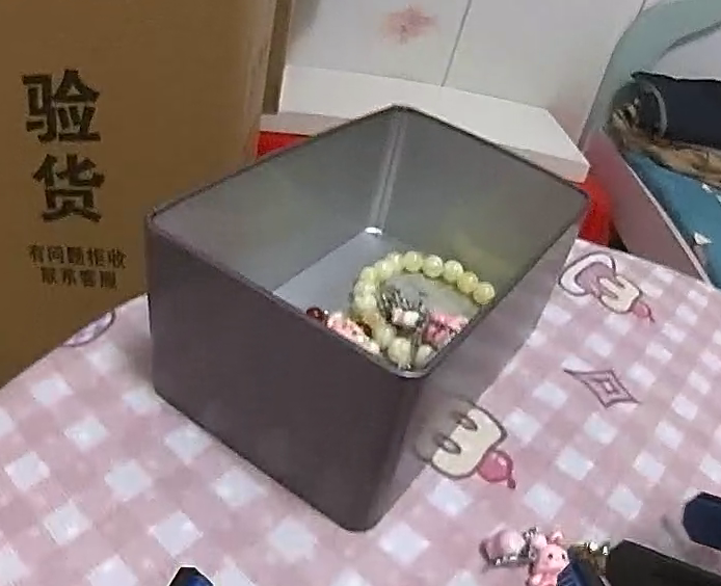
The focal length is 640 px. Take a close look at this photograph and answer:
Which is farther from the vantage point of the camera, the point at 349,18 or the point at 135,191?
the point at 349,18

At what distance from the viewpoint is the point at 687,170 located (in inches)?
49.49

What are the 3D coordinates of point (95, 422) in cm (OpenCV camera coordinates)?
(-8.8, 4.0, 19.7)

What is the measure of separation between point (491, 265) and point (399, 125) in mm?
74

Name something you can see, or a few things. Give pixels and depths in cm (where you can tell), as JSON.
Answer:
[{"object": "pale green bead bracelet", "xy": [422, 278]}, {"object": "round pink checked table", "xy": [204, 543], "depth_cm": 17.0}, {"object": "tall cardboard box", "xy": [100, 117], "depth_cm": 73.8}, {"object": "grey metal tin", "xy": [287, 398], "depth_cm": 16.9}]

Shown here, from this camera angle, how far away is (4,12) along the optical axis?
24.90 inches

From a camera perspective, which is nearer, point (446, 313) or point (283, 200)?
point (283, 200)

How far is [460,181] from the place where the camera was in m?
0.27

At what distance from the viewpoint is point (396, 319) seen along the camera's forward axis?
25.3 centimetres

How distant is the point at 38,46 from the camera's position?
26.24 inches

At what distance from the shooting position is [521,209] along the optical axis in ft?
0.86

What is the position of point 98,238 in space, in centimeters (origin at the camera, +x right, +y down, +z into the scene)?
(-36.4, -8.8, 84.8)

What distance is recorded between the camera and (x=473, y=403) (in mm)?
226

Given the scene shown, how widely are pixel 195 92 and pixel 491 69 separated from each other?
3.015 ft

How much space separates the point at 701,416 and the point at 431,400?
0.531 feet

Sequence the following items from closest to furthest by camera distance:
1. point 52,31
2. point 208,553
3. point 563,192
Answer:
point 208,553 → point 563,192 → point 52,31

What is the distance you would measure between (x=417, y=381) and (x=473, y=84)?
1450 mm

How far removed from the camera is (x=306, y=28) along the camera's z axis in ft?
4.50
